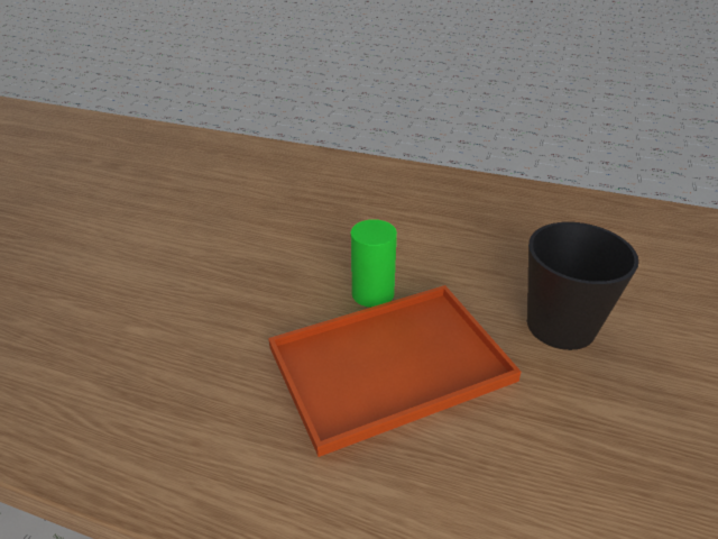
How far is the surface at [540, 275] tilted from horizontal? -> Roughly 81°
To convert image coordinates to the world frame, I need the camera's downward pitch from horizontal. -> Roughly 38°
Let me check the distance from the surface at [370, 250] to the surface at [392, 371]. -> Roughly 4 inches
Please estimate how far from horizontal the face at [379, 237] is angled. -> Roughly 0°
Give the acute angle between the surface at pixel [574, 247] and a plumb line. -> Roughly 9°
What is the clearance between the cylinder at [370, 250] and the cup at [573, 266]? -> Roughly 4 inches
